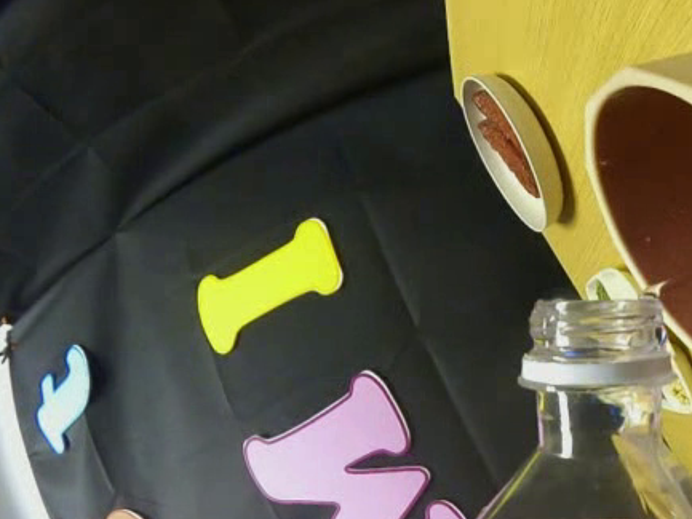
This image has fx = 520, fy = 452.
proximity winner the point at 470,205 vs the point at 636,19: the point at 636,19
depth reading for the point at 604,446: 8.6 cm
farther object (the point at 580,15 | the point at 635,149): the point at 580,15
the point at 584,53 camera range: 37.7 cm
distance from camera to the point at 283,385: 84.6 cm
